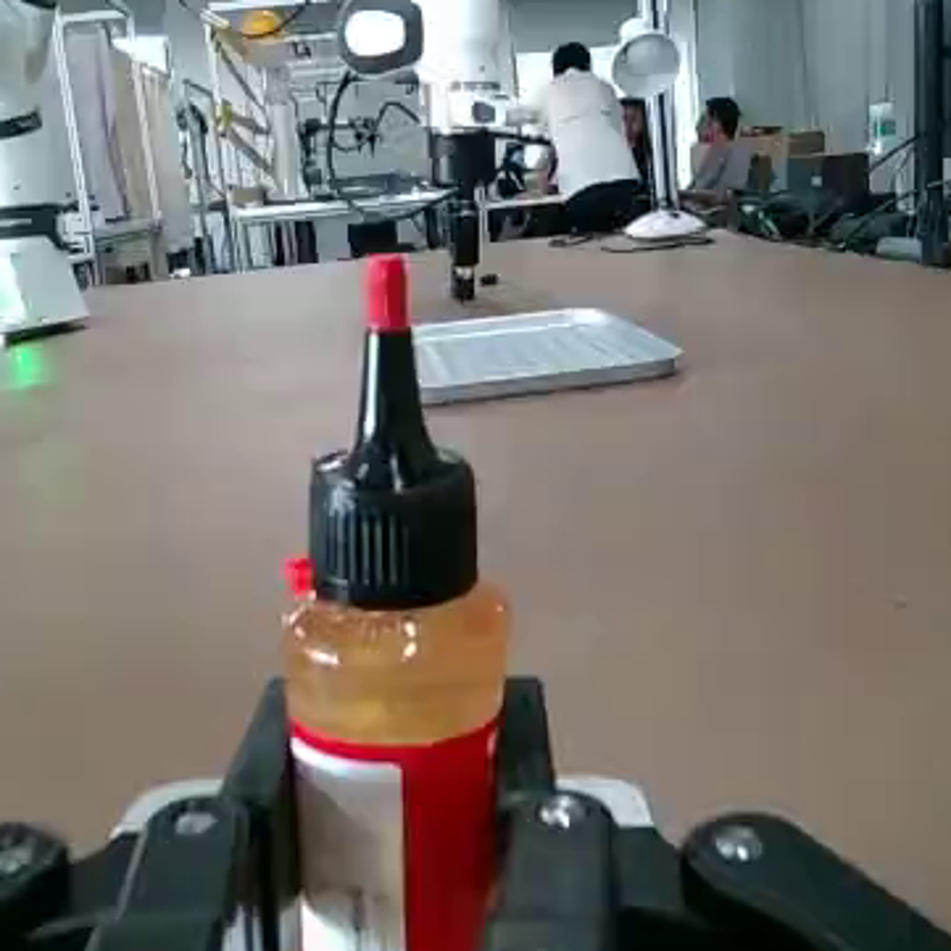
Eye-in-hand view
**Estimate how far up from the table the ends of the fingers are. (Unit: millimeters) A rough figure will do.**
65 mm.

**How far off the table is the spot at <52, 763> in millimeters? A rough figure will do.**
0 mm.

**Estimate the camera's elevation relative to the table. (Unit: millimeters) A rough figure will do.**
147 mm.

